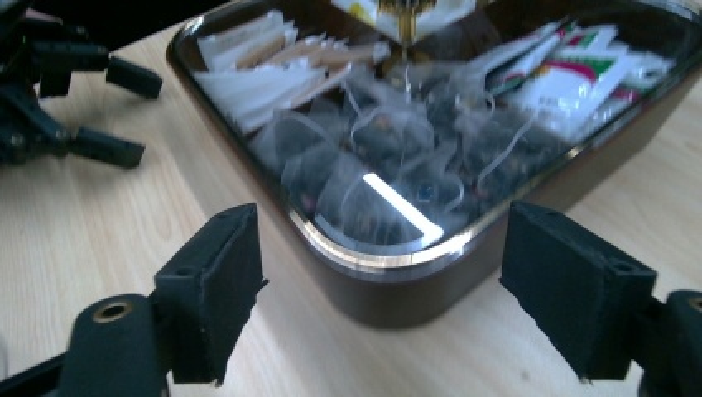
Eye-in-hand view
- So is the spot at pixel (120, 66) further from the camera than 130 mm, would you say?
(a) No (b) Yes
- (b) Yes
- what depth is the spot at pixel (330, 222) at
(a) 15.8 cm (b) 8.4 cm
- (a) 15.8 cm
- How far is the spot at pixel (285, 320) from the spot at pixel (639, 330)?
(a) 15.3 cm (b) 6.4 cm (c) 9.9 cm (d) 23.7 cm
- (a) 15.3 cm
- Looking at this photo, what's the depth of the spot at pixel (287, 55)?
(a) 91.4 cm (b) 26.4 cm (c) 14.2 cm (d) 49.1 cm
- (b) 26.4 cm
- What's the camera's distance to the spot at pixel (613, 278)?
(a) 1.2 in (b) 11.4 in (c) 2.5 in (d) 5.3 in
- (c) 2.5 in
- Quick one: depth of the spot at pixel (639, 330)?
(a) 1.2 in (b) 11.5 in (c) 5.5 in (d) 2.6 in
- (d) 2.6 in
